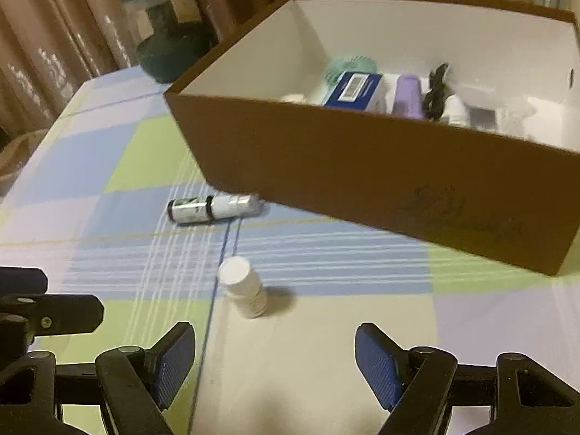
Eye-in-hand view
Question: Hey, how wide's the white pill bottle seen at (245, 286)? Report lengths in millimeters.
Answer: 26 mm

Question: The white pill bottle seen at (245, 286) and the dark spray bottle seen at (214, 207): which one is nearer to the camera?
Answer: the white pill bottle

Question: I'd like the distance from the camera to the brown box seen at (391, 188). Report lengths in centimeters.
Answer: 28.2 cm

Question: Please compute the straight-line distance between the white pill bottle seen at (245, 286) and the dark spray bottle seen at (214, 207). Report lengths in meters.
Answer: 0.115 m

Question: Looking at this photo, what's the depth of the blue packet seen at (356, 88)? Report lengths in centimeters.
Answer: 35.5 cm

